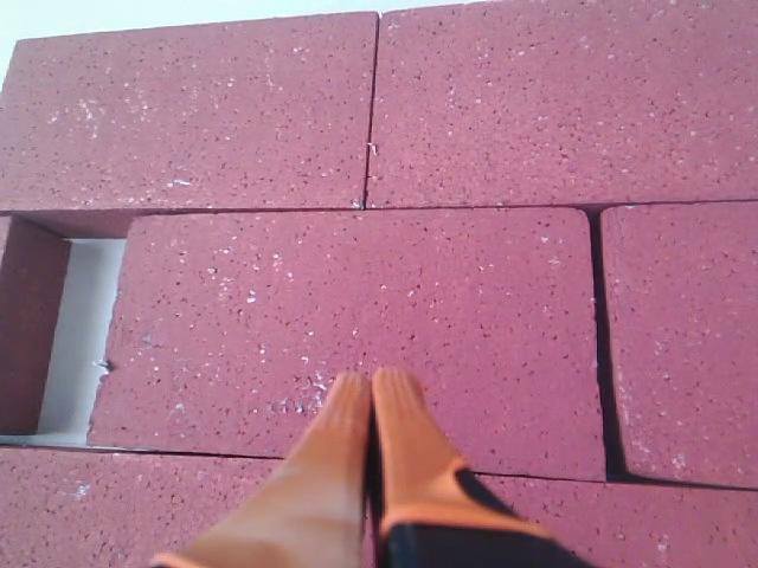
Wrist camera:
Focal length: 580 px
Taken left-right from the claw, the brick at (680, 260) is located 0.132 metres right.
The camera sees the brick at (680, 260) at a depth of 0.252 metres.
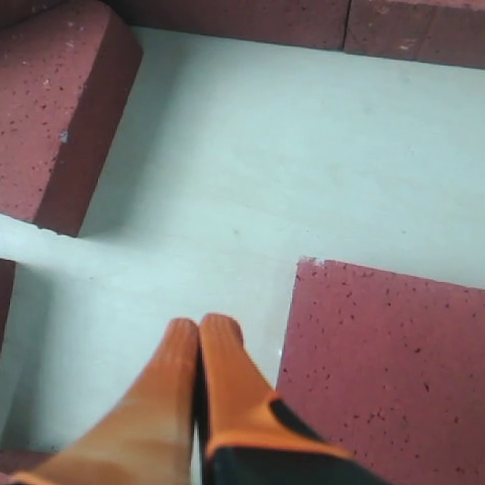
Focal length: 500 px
Taken left-right from the claw, the brick at (405, 368) is located 0.080 metres right.
The camera sees the brick at (405, 368) at a depth of 0.197 metres.
